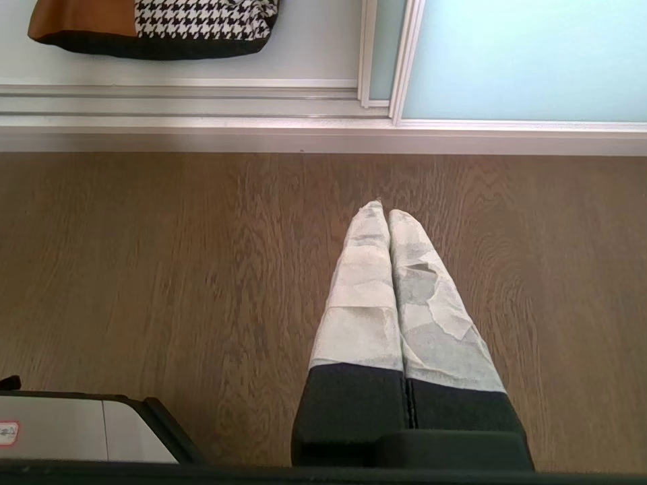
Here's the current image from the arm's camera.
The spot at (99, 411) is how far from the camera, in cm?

I'd say 44.5 centimeters.

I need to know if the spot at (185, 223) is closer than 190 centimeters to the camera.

Yes

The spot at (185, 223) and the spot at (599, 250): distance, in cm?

Roughly 75.9 centimeters in a straight line.

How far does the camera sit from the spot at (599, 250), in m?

About 0.767 meters from the camera.

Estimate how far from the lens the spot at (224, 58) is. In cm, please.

The spot at (224, 58) sits about 83.3 centimeters away.

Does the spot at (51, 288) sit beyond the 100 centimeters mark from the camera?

No

